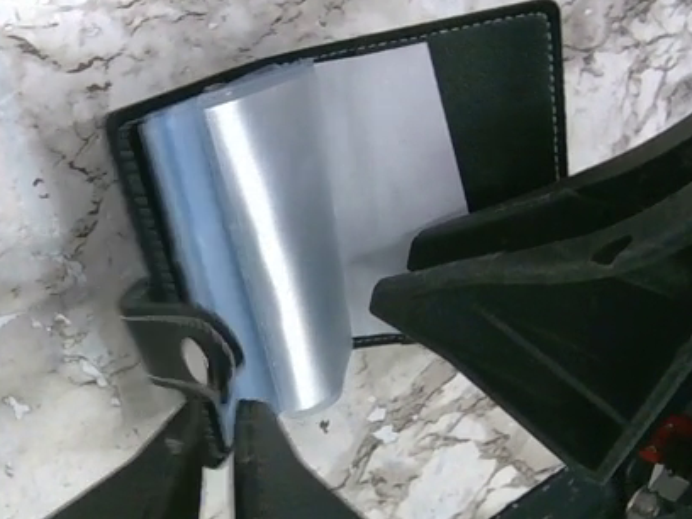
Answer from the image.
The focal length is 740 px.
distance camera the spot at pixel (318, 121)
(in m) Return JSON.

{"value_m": 0.200}

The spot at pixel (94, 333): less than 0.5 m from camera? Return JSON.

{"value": true}

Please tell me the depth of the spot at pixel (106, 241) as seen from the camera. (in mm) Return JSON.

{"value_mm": 209}

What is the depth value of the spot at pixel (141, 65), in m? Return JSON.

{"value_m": 0.207}

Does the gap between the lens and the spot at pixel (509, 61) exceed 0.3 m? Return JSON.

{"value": false}

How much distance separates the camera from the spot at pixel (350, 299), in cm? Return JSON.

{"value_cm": 23.7}

